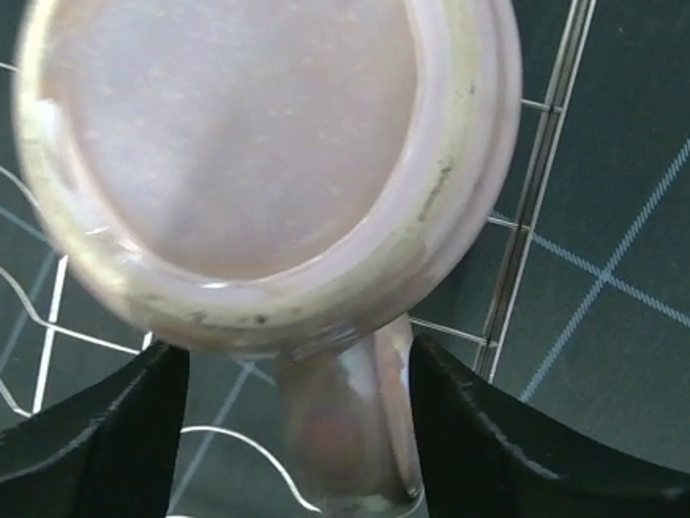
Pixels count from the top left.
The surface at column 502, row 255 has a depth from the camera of 25 cm.
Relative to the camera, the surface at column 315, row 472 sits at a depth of 14 cm.
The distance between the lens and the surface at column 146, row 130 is 10 cm.
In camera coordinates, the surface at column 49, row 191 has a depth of 10 cm.
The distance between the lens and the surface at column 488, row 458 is 9 cm.
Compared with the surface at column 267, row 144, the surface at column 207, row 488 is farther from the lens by 17 cm.
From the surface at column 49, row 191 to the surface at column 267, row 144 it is 4 cm.
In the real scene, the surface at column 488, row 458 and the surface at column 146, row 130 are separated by 7 cm, point to point.
